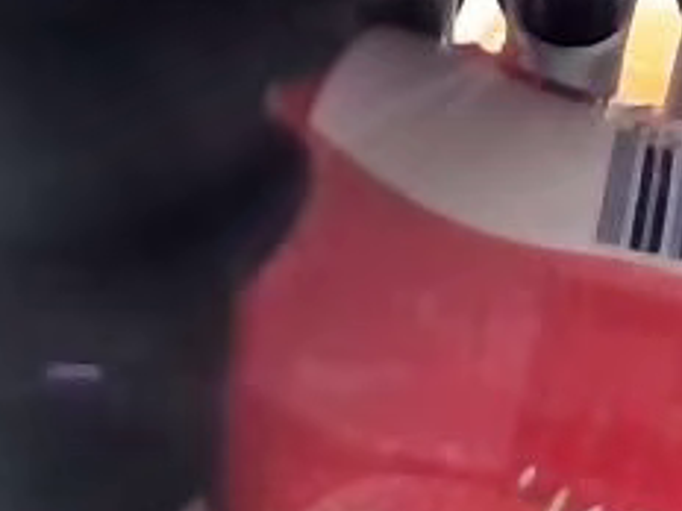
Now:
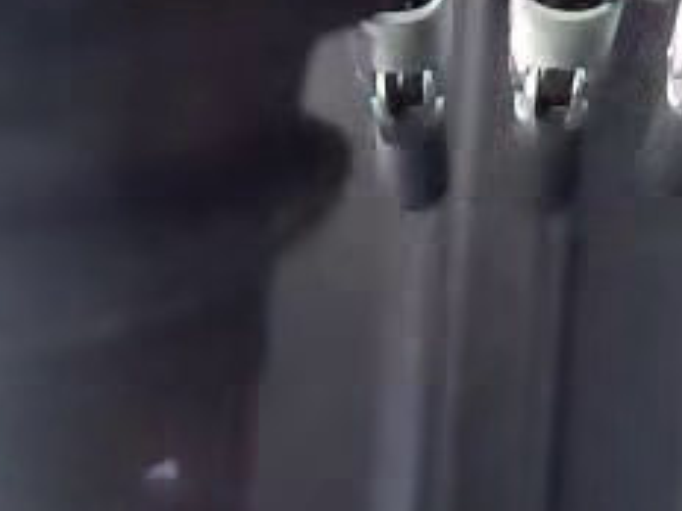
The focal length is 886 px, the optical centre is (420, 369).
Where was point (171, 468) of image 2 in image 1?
on the gripper
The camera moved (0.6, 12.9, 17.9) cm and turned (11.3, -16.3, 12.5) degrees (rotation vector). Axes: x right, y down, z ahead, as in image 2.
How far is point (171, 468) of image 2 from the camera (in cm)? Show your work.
In image 1: it moves with the camera, so can't triangulate
Depth by eye: about 6.8 cm
